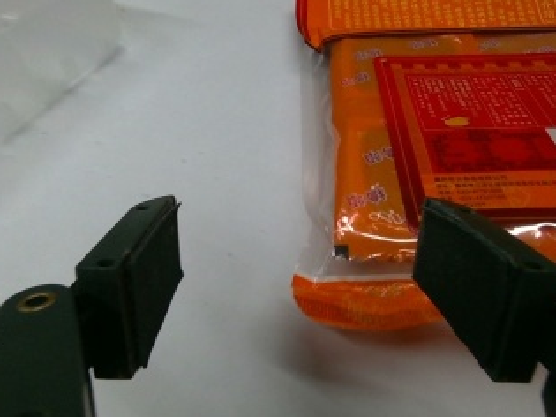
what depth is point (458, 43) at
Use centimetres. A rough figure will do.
It's 21 centimetres away.
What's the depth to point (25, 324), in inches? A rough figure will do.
Maybe 2 inches.
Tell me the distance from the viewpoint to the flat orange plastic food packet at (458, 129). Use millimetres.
The camera is 164 millimetres from the flat orange plastic food packet at (458, 129).
